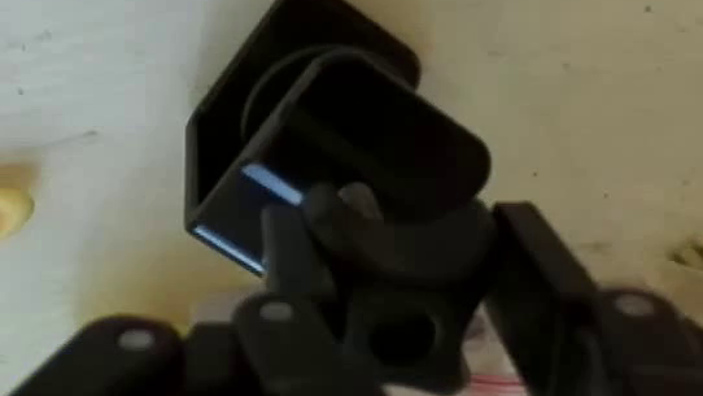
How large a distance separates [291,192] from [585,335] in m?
0.077

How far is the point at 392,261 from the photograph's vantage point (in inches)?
6.21

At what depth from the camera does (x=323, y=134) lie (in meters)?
0.193

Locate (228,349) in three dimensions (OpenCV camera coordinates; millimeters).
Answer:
(-16, 20, 126)

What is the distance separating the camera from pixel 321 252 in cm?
15.7

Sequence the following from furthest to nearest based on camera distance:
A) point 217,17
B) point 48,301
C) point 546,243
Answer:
point 48,301 > point 217,17 > point 546,243

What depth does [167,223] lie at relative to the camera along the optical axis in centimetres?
27.3

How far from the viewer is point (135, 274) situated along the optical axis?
278 mm

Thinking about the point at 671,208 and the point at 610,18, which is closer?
the point at 610,18

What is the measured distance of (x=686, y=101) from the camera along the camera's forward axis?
0.922 ft

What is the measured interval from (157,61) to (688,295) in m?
0.175

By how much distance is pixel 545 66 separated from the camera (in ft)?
0.884

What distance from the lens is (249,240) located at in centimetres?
19.5

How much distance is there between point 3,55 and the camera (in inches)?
9.61

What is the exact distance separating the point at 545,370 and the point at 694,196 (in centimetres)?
16.7

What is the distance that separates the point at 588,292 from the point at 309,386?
5.0 centimetres

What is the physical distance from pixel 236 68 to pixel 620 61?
0.108 m

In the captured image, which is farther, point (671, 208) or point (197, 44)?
point (671, 208)

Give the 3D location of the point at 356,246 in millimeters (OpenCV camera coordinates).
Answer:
(0, 8, 159)

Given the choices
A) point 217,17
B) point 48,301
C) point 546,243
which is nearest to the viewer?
point 546,243

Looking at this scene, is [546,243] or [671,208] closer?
[546,243]

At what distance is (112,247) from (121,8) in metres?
0.072

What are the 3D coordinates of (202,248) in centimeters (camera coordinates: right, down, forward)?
(-4.4, 1.5, 27.8)
